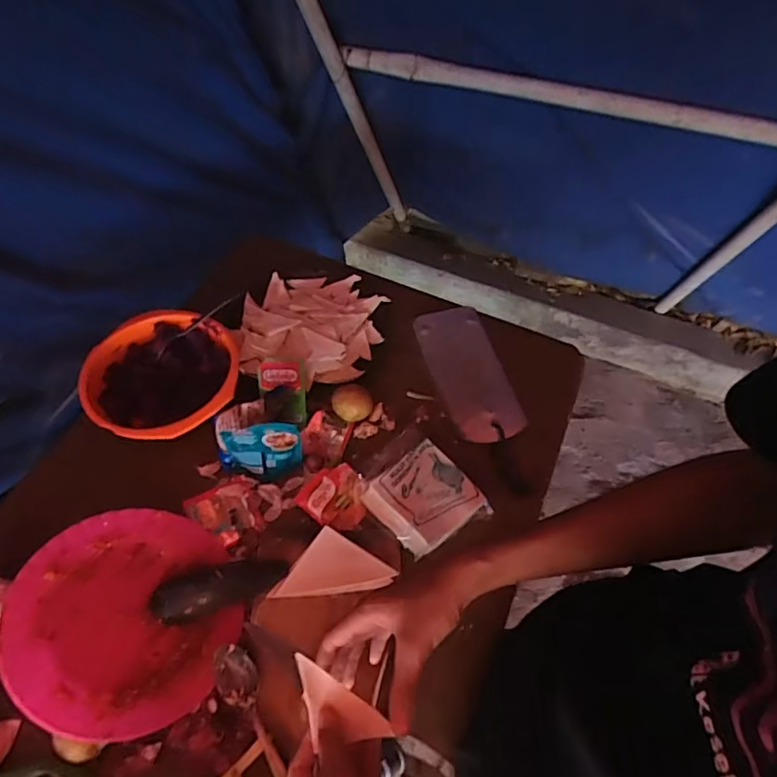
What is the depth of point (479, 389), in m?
0.767
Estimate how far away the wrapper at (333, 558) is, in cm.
61.3
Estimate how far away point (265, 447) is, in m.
0.644
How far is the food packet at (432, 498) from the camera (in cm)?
66.7
